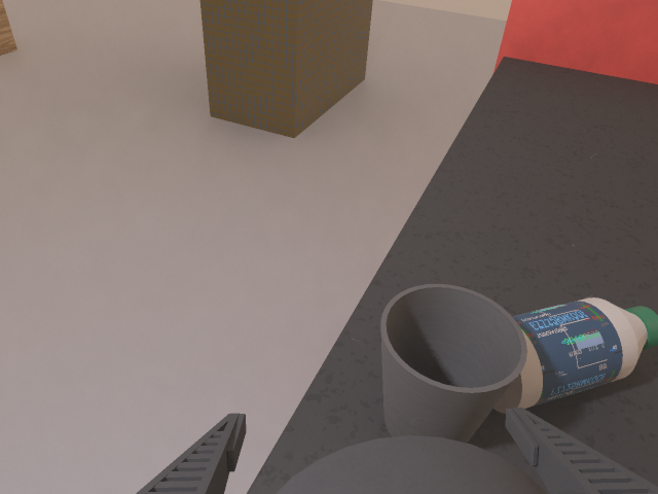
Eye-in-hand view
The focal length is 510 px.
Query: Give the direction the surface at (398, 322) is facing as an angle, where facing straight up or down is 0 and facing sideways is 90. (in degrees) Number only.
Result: 81
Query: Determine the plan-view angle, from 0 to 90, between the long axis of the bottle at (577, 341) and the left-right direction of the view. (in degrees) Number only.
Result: 19
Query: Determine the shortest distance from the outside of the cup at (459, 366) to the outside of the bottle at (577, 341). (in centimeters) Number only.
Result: 0.8
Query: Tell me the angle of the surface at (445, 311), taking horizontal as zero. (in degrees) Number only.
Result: 81
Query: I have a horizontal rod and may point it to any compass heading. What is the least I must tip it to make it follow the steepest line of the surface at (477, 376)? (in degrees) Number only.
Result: 81
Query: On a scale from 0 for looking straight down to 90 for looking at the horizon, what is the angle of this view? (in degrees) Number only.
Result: 52
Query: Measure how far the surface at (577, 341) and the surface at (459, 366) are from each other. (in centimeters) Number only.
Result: 7.4
